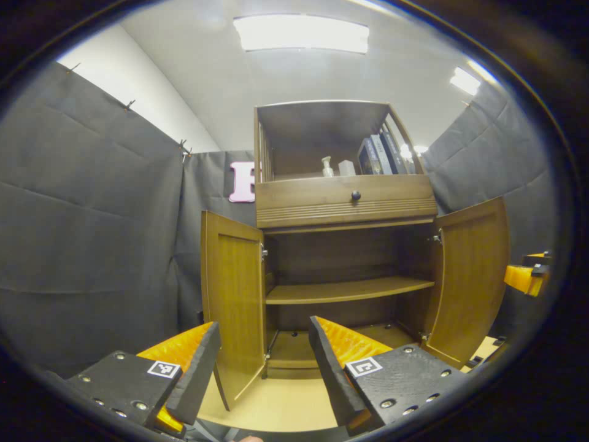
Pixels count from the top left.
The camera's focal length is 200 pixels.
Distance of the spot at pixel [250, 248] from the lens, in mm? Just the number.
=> 459
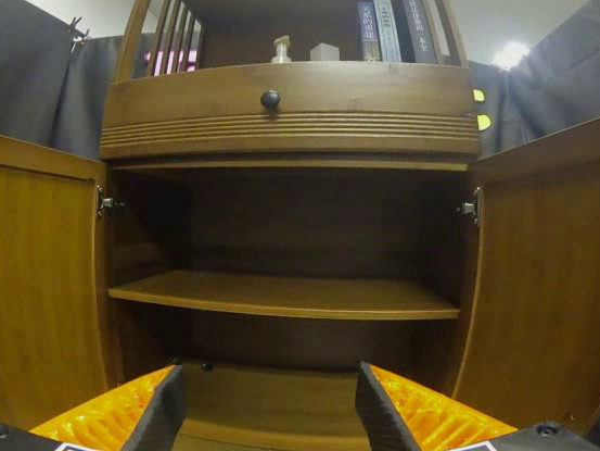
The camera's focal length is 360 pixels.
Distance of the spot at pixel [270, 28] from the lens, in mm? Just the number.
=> 824
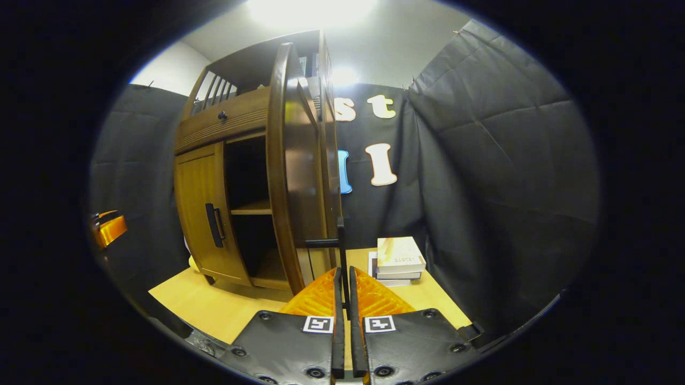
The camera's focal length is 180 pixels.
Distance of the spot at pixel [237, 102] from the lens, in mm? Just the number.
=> 347
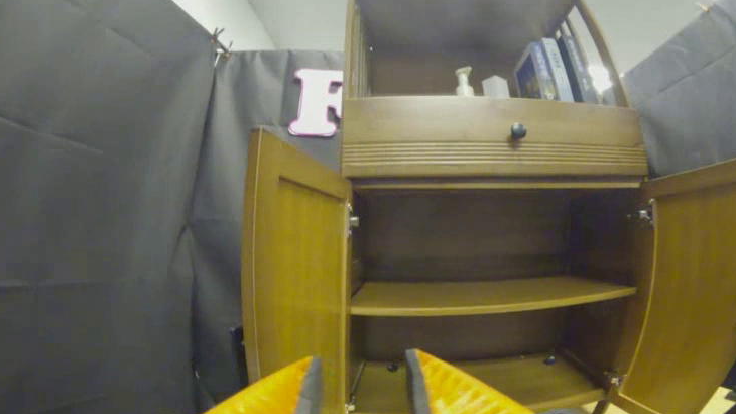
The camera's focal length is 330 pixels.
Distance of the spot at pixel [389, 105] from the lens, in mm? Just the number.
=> 539
